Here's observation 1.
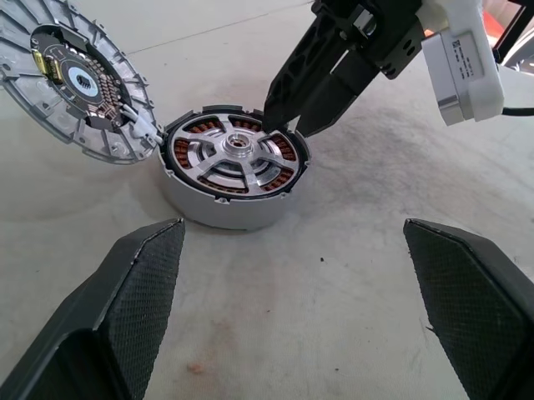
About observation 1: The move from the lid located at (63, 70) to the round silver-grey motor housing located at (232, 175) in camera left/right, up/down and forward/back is 7 centimetres right, 4 centimetres down and 6 centimetres forward.
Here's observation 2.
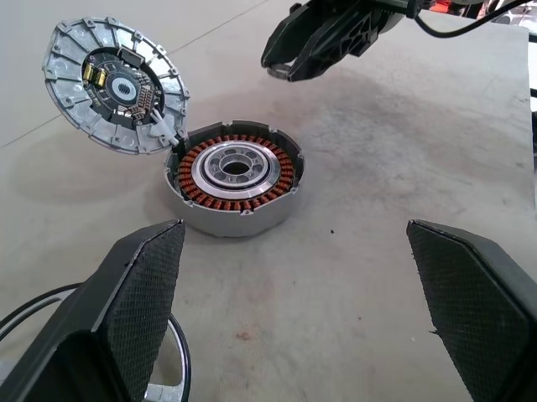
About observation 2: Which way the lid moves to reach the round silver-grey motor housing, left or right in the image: right.
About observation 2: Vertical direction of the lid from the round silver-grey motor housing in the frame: up
